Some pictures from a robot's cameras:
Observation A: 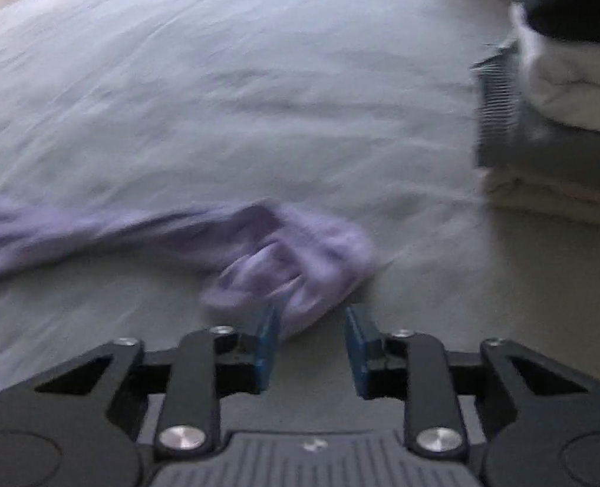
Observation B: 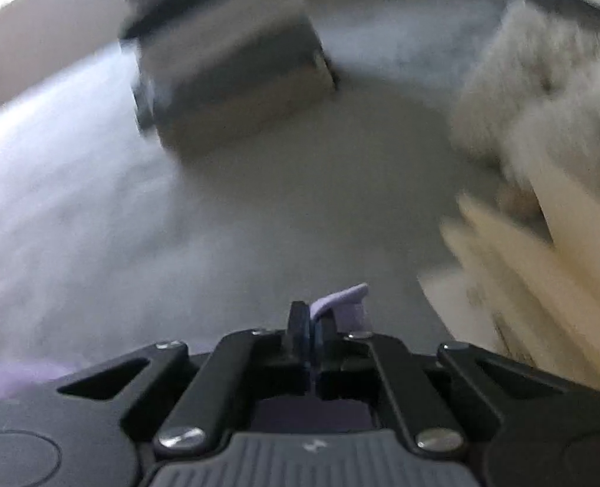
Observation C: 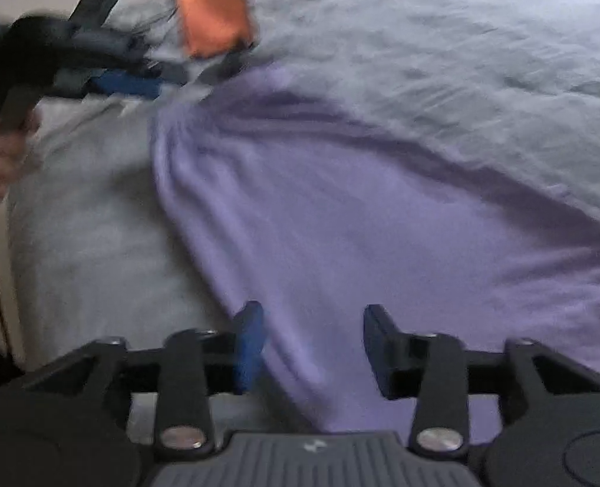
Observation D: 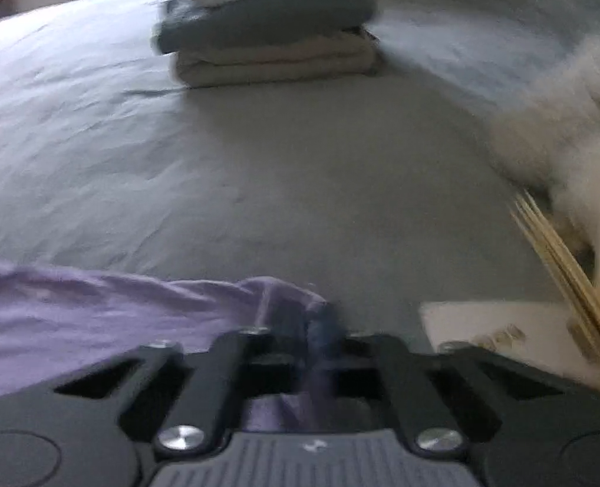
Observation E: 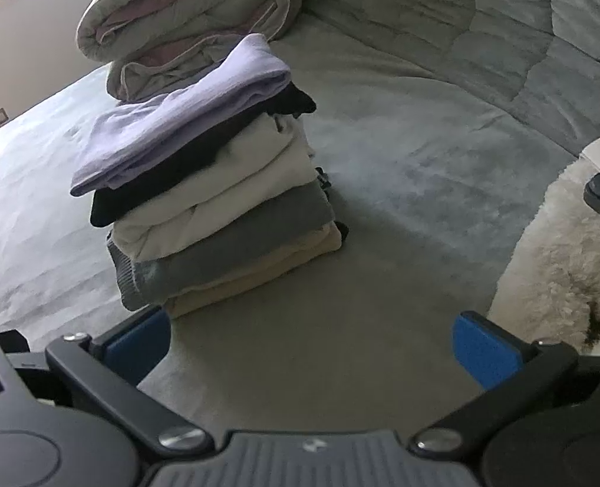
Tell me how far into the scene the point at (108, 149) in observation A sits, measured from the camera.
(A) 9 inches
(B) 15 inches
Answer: B
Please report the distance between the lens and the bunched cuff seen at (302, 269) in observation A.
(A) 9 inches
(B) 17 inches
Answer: A
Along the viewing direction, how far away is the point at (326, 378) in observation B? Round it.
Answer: 4 inches.
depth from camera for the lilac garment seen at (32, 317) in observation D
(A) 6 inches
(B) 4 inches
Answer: A
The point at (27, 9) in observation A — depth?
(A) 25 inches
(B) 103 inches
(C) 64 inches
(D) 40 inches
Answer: D
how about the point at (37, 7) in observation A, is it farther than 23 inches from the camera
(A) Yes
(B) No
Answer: A
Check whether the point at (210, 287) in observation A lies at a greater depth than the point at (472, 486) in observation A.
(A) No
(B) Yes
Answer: B
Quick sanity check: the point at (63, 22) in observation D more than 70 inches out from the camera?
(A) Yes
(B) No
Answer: B
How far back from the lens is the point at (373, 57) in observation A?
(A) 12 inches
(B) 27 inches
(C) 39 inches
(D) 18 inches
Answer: D
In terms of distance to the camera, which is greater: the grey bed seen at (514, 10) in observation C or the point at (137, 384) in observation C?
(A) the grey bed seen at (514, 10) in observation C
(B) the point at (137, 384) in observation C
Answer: A
